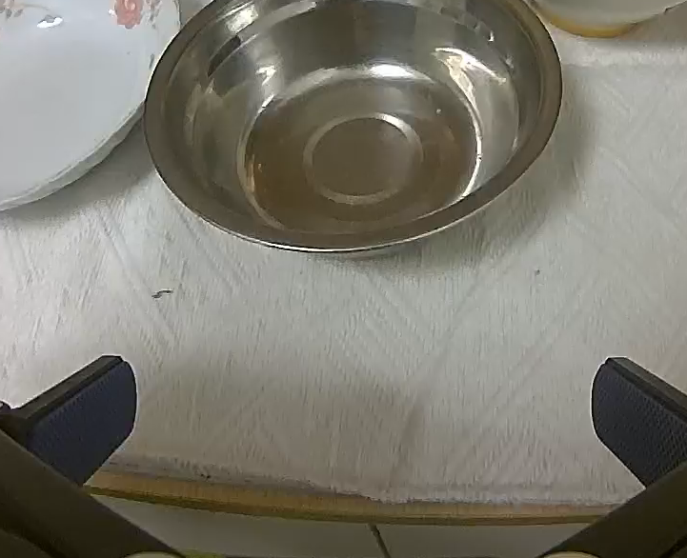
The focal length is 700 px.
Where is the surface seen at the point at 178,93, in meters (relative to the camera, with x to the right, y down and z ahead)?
(-0.072, -0.079, 0.294)

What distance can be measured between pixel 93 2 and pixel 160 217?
168 mm

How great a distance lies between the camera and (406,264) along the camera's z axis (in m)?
0.288

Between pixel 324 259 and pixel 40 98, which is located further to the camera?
pixel 40 98

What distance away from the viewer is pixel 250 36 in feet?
1.060

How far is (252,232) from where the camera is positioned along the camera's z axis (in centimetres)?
25.1

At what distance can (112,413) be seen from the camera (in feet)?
0.393

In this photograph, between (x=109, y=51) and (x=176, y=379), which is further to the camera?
(x=109, y=51)

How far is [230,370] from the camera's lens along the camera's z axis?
0.899 ft

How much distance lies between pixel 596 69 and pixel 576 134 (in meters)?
0.050

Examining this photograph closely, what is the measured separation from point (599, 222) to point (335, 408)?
135mm

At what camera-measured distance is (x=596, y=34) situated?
0.338 metres

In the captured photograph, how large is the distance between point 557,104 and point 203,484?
19.5cm

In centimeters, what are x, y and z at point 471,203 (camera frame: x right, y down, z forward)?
(4.4, -2.6, 24.2)

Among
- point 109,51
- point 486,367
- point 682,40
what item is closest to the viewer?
point 486,367

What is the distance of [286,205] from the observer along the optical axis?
0.312 meters

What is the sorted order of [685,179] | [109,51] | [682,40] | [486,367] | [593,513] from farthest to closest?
[109,51] > [682,40] > [685,179] > [486,367] > [593,513]

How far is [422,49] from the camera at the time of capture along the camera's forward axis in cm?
32.5

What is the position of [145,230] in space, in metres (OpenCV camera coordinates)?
(-0.090, -0.020, 0.311)

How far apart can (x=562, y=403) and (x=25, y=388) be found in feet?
0.714

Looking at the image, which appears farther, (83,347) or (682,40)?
(682,40)

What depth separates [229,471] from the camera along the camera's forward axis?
0.254 meters

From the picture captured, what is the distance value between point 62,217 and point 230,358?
119mm
